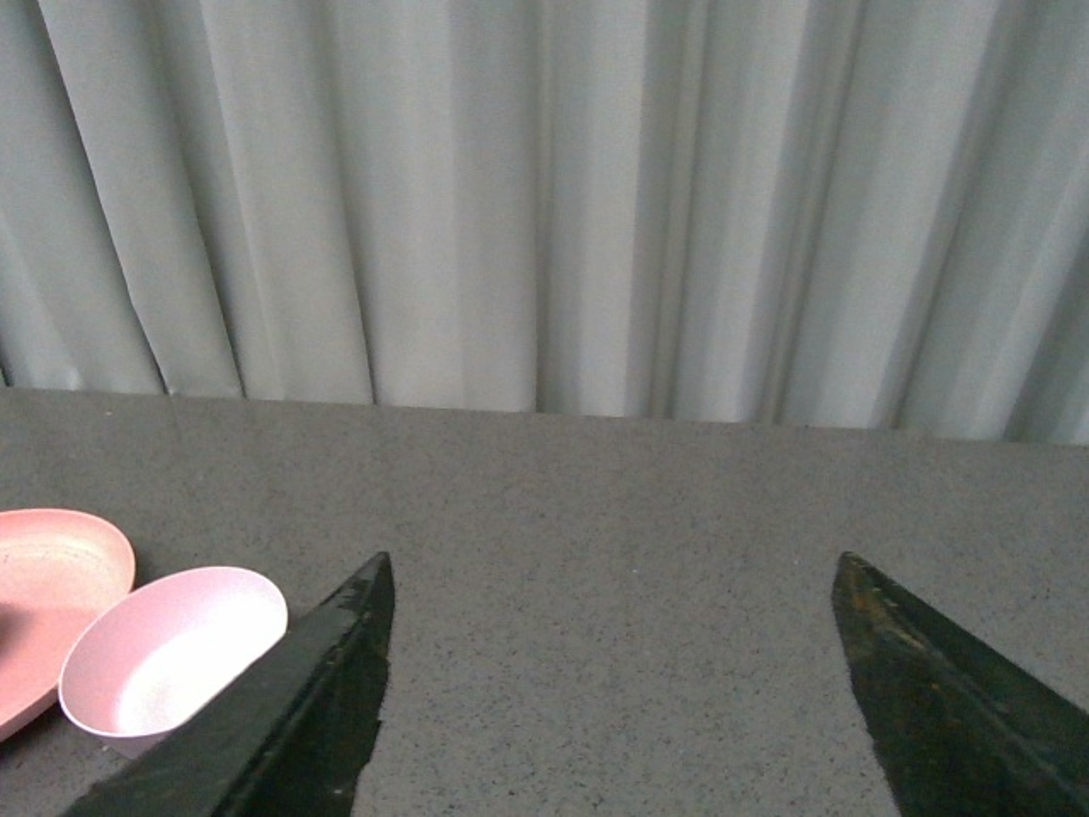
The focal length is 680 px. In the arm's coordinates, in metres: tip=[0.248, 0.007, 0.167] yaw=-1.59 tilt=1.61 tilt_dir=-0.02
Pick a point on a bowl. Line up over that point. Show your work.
Bowl: at (164, 651)
Going straight down, the gripper lands: below the image
Offset right in the image ≈ -0.259 m
Offset up in the image ≈ 0.234 m
Image right, in the arm's axes = (cos(yaw), sin(yaw)) = (cos(-1.59), sin(-1.59)) = (-0.019, -1.000)
Image up, in the arm's axes = (-sin(yaw), cos(yaw)) = (1.000, -0.019)
Move = offset right · image right + offset up · image up = -0.259 · (-0.019, -1.000) + 0.234 · (1.000, -0.019) = (0.239, 0.255) m
New position = tip + move = (0.248, 0.007) + (0.239, 0.255) = (0.487, 0.262) m
Length of the move = √(0.239² + 0.255²) = 0.349 m
Lined up before moving (within 0.02 m)? 0.349 ≥ 0.02, so no
